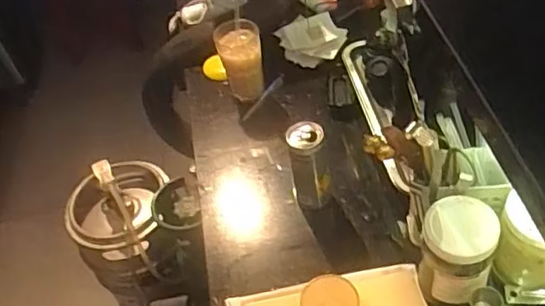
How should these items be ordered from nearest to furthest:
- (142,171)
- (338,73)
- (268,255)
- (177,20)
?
(268,255), (338,73), (177,20), (142,171)

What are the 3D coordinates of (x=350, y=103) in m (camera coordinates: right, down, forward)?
(0.137, -0.087, 1.007)

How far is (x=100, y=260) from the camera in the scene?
1242mm

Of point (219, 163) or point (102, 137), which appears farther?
point (102, 137)

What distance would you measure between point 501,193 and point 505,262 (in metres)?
0.096

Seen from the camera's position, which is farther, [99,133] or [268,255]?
[99,133]

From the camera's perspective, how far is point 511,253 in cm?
73.4

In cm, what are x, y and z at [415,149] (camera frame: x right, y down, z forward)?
(18.3, -0.5, 72.4)

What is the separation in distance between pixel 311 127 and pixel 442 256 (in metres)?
0.263

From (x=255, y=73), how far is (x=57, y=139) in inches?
55.28

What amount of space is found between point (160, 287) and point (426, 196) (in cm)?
74.3

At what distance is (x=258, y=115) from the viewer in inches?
41.11

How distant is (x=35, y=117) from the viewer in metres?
2.239

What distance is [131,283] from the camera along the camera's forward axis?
1269mm

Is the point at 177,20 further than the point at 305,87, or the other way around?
the point at 177,20

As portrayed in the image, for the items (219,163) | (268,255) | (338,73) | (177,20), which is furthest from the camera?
(177,20)

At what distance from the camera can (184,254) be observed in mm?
1237

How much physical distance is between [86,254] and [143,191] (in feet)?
0.594

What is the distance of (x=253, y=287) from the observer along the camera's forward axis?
0.820 m

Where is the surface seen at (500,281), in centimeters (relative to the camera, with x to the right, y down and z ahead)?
(30.5, 17.2, 74.8)

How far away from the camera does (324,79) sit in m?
1.089

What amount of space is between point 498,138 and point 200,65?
662 mm

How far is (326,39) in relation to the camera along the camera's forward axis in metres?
1.093
